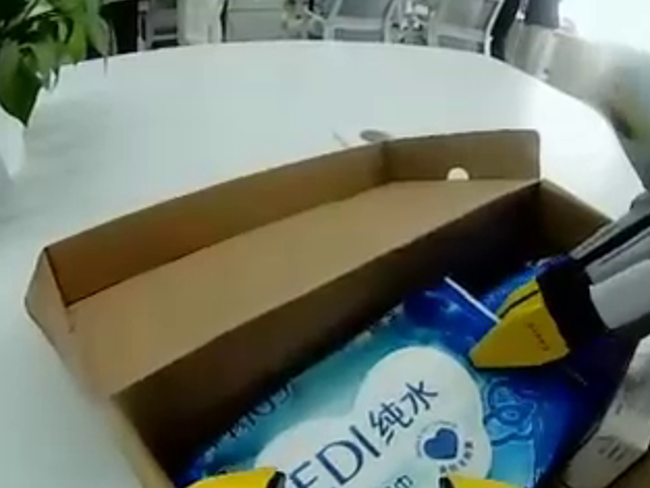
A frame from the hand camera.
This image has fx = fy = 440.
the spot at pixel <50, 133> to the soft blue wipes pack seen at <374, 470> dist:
563 millimeters.
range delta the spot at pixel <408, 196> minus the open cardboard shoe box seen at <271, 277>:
110 millimeters.
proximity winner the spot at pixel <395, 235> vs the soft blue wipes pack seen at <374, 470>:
The soft blue wipes pack seen at <374, 470>.
